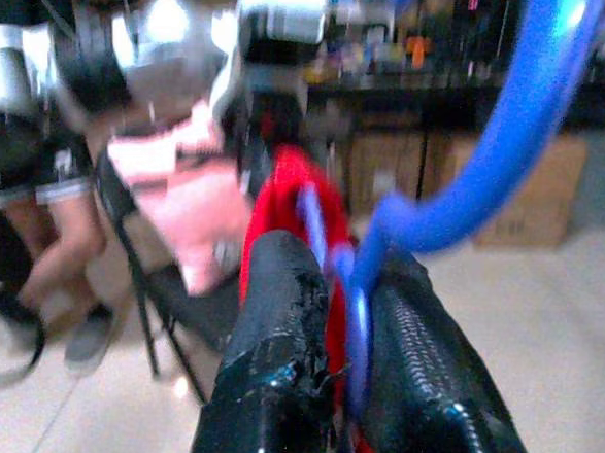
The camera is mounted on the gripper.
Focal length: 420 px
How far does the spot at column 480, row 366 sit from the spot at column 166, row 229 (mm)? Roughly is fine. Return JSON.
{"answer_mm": 895}
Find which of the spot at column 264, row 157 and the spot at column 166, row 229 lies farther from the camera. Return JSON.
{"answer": "spot at column 166, row 229"}
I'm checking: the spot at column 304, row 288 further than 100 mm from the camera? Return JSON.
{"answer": false}
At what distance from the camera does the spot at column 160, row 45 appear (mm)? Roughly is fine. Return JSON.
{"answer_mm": 312}
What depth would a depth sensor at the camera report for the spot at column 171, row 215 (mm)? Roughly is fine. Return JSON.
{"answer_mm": 891}
